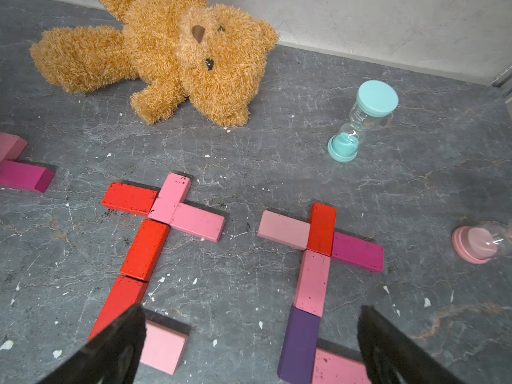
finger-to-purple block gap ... 15.8 centimetres.
